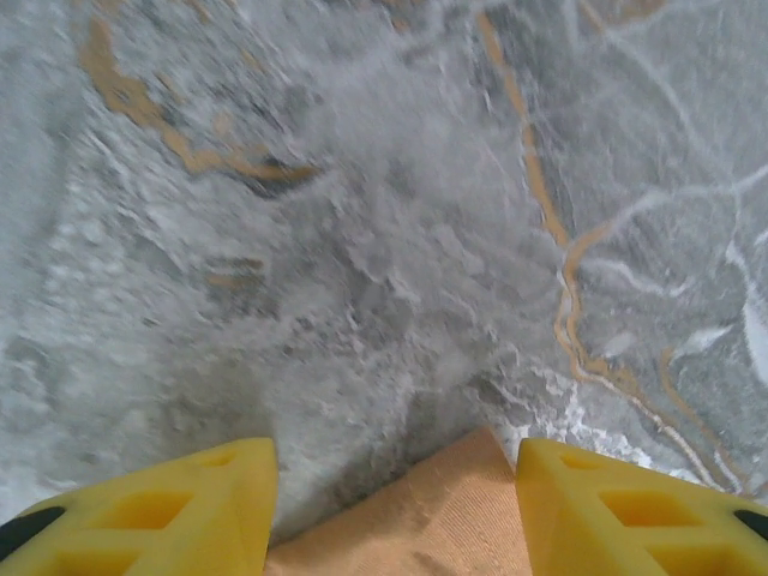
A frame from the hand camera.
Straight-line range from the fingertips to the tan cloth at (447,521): 2 centimeters.
